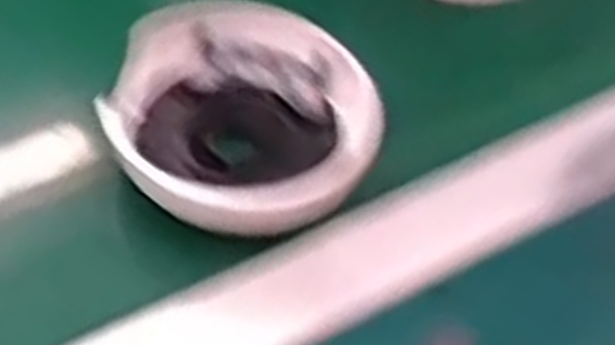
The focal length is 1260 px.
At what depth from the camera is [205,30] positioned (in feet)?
1.95

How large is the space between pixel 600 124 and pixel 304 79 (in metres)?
0.15

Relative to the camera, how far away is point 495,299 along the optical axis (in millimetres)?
541

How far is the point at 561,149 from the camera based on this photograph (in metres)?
0.62

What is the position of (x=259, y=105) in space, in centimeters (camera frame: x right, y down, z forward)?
(-2.3, -3.1, 59.4)

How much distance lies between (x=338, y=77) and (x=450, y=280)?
0.363 ft

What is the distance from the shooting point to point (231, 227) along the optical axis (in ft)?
1.78

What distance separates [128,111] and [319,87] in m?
0.09

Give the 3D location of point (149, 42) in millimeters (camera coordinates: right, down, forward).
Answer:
(-73, -60, 584)

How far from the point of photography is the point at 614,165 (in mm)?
601

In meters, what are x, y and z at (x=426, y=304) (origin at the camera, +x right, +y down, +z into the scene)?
(0.050, 0.056, 0.535)

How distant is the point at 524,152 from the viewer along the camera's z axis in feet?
2.01

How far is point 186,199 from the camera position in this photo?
539mm

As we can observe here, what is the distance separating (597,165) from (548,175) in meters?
0.02

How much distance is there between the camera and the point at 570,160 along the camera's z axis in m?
0.61

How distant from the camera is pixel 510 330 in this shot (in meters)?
0.53
